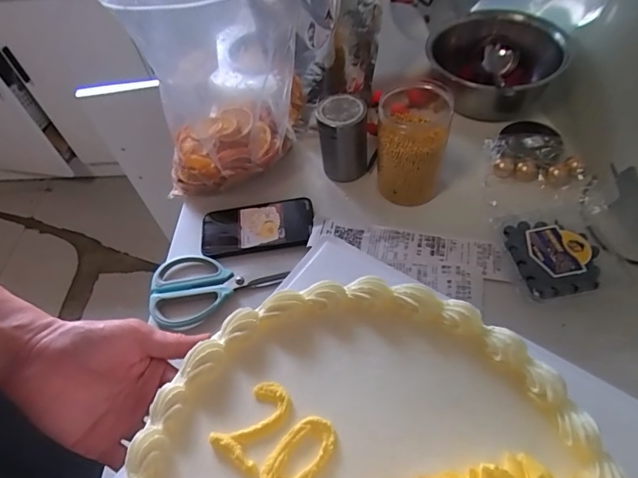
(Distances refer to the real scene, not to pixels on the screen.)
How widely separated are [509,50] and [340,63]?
306 millimetres

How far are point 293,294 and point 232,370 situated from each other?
0.164 feet

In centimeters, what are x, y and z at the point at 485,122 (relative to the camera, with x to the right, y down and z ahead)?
(25.5, -17.7, 66.0)

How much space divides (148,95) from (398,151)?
586 mm

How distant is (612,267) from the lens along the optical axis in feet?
1.574

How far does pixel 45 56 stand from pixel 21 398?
133.5 centimetres

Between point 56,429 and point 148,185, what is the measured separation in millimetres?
849

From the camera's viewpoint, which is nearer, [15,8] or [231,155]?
[231,155]

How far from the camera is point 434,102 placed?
641 millimetres

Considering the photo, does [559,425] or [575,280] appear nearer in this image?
[559,425]

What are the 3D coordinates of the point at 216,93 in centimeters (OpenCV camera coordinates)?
(-15.1, -21.3, 63.2)

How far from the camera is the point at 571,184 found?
539mm

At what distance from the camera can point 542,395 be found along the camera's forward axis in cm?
20.1

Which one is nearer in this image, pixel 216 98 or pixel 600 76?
pixel 216 98

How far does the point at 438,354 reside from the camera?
22.1cm

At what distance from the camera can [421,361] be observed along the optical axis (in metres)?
0.220

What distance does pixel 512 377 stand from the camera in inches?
8.19

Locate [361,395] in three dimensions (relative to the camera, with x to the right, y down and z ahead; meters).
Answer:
(0.021, 0.078, 0.213)

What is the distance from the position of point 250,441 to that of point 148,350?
18.9cm

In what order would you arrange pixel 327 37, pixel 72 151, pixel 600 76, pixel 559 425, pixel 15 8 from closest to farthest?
1. pixel 559 425
2. pixel 327 37
3. pixel 600 76
4. pixel 15 8
5. pixel 72 151

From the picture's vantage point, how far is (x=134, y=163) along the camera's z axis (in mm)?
1051

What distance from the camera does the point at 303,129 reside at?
0.660m

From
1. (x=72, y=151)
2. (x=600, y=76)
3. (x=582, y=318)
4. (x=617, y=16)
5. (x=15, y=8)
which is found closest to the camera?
(x=582, y=318)
